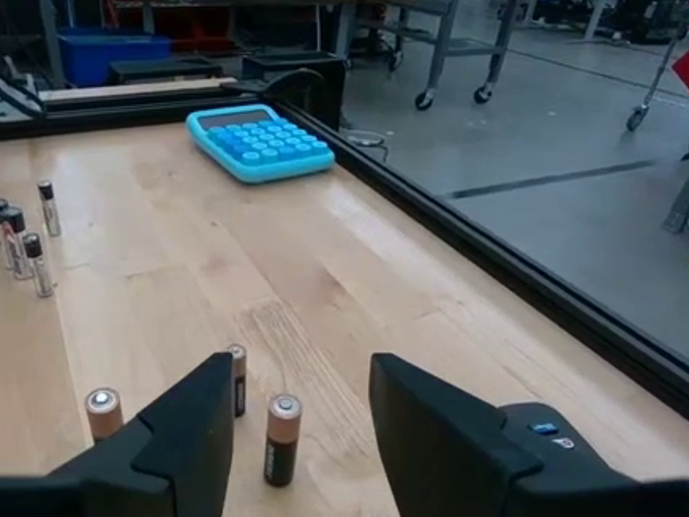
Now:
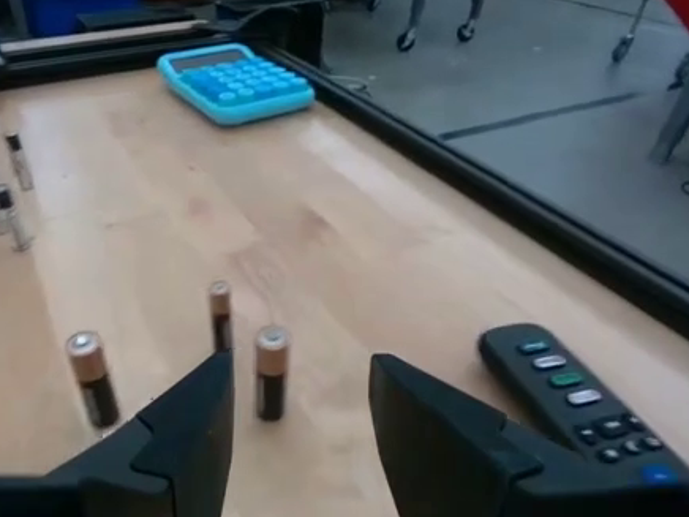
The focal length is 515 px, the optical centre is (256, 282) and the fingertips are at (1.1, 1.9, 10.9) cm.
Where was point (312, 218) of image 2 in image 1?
[328, 281]
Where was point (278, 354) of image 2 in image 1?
[290, 423]
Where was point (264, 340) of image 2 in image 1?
[277, 408]
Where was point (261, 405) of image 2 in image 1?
[270, 471]
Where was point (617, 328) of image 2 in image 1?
[626, 410]
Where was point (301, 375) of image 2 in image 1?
[310, 443]
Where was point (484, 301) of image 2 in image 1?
[494, 375]
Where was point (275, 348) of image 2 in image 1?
[287, 417]
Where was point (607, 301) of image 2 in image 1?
[614, 380]
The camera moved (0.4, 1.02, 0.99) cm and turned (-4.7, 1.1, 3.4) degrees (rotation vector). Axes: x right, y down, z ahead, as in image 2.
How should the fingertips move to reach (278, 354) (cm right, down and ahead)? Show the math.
Same point in image 1: (290, 423)
Lens distortion: small
With the camera's turn undone = (290, 423) rotated by (4.7, -1.1, -3.4) degrees = (286, 376)
Shift in y = 376 − 354 = 22 px
Pixels from centre = 376 − 282 = 94 px
Depth = (focal length × move down − pixels from centre × move ahead) / shift = (515 × 1.02 − 94 × 0.99) / 22 = (525.3 − 93.06) / 22 = 432.24 / 22 = 19.6 cm
Right of the camera = (x − centre x) × depth / focal length = (278 − 256) × 19.6 / 515 = 0.8 cm
Down from the camera = (y − centre y) × depth / focal length = (354 − 282) × 19.6 / 515 = 2.7 cm
Offset = (right, down, depth) − fingertips = (0.8, 2.7, 19.6) − (1.1, 1.9, 10.9) = (-0.3, 0.8, 8.7) cm
Would closing now pinch that exact spot? no
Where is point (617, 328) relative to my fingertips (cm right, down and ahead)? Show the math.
Same point in image 1: (626, 410)
Lens distortion: small, but the parallax is too slight for a reliable depth
Estimated depth ≈ 27.3 cm
Right of the camera ≈ 19.4 cm
Down from the camera ≈ 2.5 cm
Offset = (right, down, depth) − fingertips = (19.4, 2.5, 27.3) − (1.1, 1.9, 10.9) = (18.3, 0.6, 16.4) cm
Would closing now pinch that exact spot? no
